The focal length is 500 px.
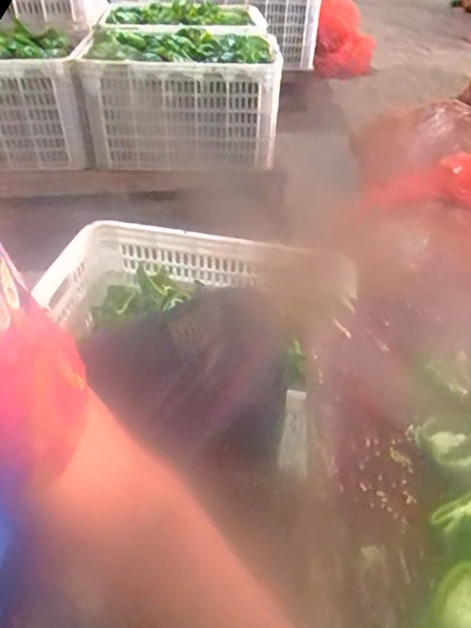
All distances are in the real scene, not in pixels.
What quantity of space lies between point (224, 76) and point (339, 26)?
1573 mm

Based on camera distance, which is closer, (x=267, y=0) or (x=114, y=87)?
(x=114, y=87)

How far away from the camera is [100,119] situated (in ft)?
4.174

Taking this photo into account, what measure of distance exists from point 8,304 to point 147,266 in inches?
30.66

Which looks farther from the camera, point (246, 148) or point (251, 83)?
point (246, 148)

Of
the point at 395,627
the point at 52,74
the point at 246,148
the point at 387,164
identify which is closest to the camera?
the point at 395,627

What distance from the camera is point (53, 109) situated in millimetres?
1254

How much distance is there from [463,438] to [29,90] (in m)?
1.229

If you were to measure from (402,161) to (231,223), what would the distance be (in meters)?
0.517

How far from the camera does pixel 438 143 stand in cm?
146.4

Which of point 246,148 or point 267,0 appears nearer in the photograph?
point 246,148

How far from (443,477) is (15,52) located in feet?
4.602

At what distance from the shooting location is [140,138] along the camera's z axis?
1306 millimetres

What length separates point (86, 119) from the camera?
1.273 metres

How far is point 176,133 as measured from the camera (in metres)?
1.312

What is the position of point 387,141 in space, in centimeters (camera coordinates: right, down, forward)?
(49.3, -56.0, 161.5)

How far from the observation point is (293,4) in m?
1.845

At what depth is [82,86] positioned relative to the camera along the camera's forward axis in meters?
1.223

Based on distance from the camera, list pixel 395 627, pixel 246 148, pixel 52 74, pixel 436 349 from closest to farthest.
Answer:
pixel 395 627 → pixel 436 349 → pixel 52 74 → pixel 246 148

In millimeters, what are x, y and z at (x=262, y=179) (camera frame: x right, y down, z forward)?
(78, -384, 1419)

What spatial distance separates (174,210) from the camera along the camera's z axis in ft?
4.702

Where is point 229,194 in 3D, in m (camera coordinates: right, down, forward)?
(-0.017, -0.339, 1.416)

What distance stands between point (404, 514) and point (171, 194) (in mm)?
1131
